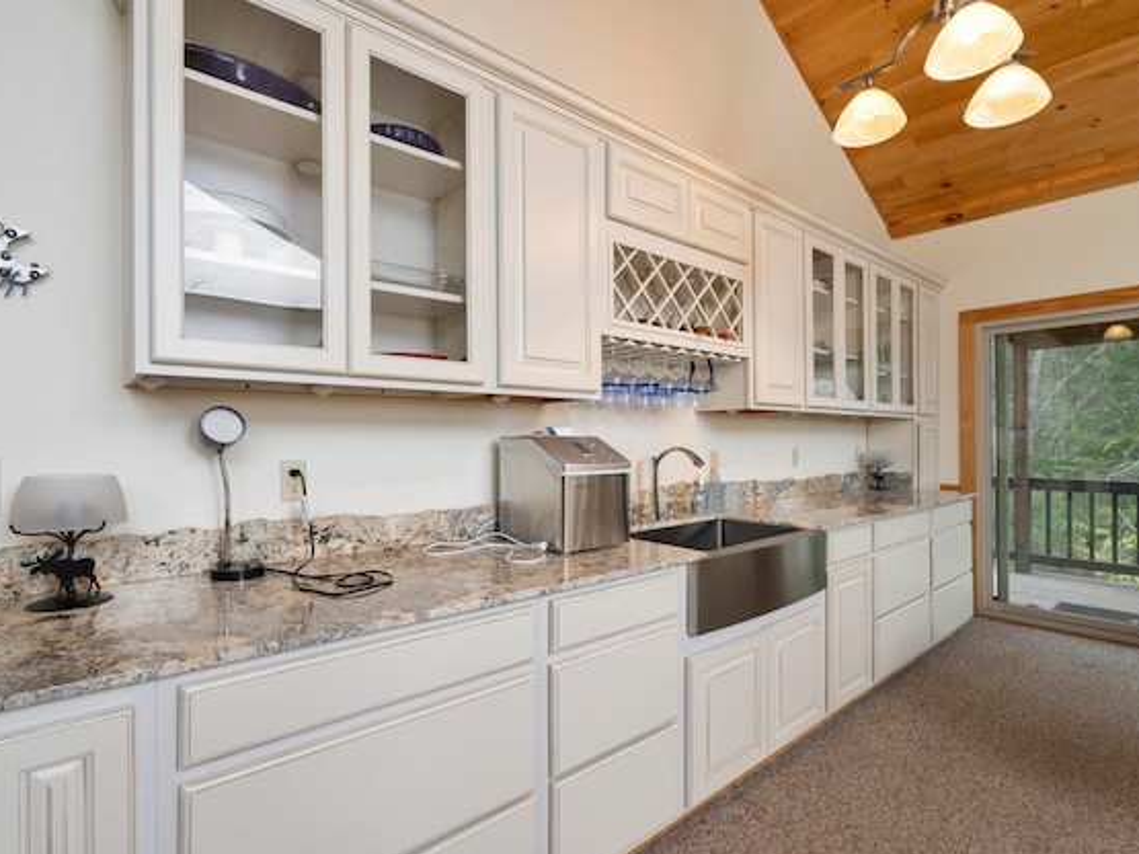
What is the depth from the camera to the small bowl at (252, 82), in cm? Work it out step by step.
Opposite edges: (183, 53), (319, 102)
Physical span across the view ≈ 33.8 cm
Apparent span = √((319 - 183)² + (102 - 53)²) = 145 px
Focal length ≈ 560 px
Depth = focal length · physical span / apparent span = 560 · 33.8 / 145 = 130.5 cm
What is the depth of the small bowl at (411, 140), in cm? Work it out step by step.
Opposite edges: (370, 124), (443, 148)
Physical span across the view ≈ 20.9 cm
Apparent span = √((443 - 370)² + (148 - 124)²) = 77 px
Depth = focal length · physical span / apparent span = 560 · 20.9 / 77 = 152.0 cm
